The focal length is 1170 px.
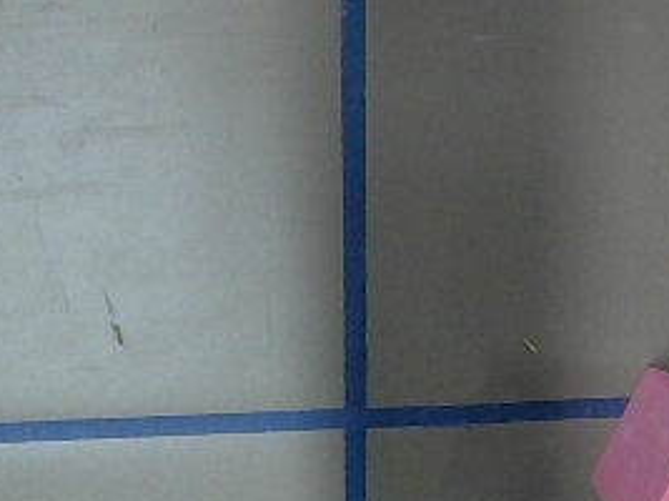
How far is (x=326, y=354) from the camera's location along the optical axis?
0.505m

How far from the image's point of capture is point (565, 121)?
48.1 centimetres

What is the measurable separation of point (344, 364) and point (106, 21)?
0.175 m

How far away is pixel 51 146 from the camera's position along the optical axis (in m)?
0.468

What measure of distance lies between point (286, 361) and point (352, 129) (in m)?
0.105

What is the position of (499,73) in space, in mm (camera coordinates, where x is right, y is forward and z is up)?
(65, 473, 70)

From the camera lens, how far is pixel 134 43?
18.01 inches

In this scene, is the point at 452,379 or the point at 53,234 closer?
the point at 53,234

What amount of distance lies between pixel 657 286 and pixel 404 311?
10.7 cm

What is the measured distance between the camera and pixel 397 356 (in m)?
0.508

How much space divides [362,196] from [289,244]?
0.036m

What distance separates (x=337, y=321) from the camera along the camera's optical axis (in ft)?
1.642

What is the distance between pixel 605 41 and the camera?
1.550 ft

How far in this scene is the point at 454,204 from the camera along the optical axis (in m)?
0.488

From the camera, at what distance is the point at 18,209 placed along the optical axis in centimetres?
47.4

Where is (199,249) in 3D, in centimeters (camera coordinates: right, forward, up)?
(-5.6, 48.6, 0.1)

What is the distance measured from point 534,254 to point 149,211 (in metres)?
0.162

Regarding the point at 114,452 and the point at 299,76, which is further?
the point at 114,452

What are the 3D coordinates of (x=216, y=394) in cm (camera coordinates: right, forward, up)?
(-5.1, 50.7, -6.3)

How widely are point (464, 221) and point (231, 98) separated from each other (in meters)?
0.109

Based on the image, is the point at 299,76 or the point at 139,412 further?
the point at 139,412
